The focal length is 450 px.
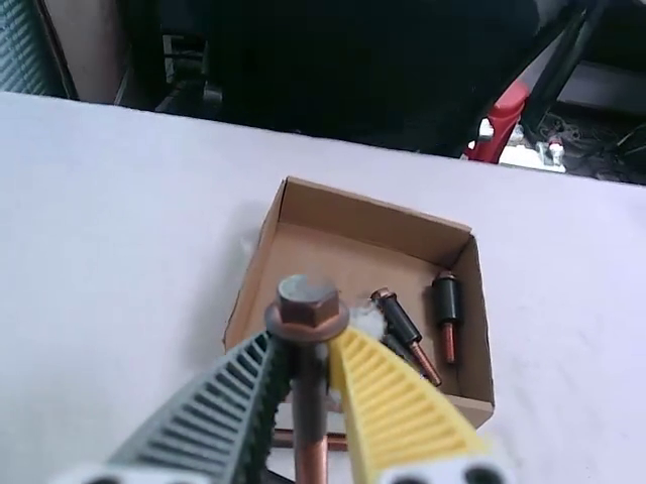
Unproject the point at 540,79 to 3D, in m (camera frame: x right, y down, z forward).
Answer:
(0.966, -0.727, 2.032)

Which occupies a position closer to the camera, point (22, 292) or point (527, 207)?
point (22, 292)

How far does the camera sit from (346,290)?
34.7 centimetres

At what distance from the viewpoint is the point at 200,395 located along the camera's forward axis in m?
0.099

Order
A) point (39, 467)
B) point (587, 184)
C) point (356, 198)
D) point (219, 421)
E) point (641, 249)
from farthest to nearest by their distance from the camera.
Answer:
point (587, 184)
point (641, 249)
point (356, 198)
point (39, 467)
point (219, 421)

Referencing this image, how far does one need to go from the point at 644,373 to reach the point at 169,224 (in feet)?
1.269

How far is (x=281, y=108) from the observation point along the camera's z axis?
0.705 metres

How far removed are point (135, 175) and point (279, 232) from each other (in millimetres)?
137

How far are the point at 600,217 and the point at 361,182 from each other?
0.263 meters

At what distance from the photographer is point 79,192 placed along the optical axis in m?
0.369

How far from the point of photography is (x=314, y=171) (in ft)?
1.483

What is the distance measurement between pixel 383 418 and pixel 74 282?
27.8 cm

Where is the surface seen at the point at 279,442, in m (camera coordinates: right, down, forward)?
(-0.024, 0.111, 0.255)

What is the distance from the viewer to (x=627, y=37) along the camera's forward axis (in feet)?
6.314

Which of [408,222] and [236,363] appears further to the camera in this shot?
[408,222]

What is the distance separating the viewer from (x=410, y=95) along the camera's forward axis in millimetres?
681

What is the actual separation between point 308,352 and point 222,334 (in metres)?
0.194

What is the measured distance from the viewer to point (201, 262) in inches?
13.44

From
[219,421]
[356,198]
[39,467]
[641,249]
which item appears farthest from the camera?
[641,249]

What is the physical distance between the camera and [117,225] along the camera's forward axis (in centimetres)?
35.1

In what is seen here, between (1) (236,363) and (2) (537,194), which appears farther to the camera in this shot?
(2) (537,194)

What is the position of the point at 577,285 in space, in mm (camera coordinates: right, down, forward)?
(226, 38, 406)

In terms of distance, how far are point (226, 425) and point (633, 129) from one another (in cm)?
278.4
